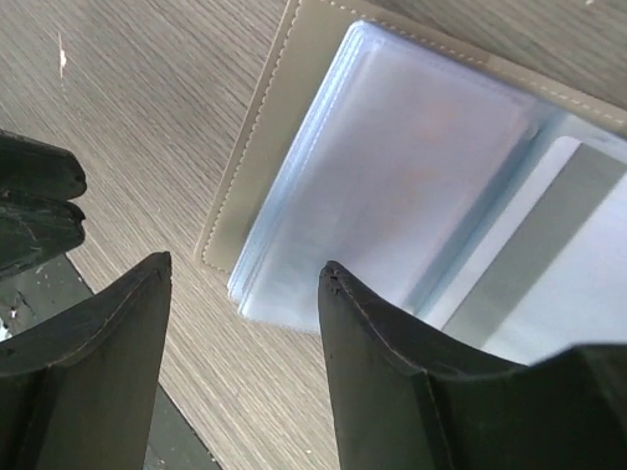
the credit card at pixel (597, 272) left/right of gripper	right
